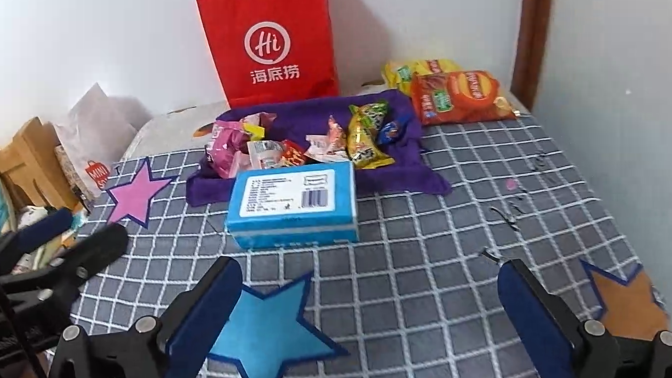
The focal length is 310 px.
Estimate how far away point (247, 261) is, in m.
0.347
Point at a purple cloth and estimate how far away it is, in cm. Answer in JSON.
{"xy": [304, 118], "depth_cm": 55.8}
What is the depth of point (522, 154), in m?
0.472
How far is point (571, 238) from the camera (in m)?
0.337
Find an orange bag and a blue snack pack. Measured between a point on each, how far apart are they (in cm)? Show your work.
Orange bag: at (468, 95), depth ≈ 52.5 cm
Blue snack pack: at (290, 206), depth ≈ 34.0 cm
Offset across the image ≈ 32.1 cm
Depth offset = 52.5 − 34.0 = 18.5 cm
Distance = √(offset across the image² + depth offset²) = √(32.1² + 18.5²) = 37.0 cm
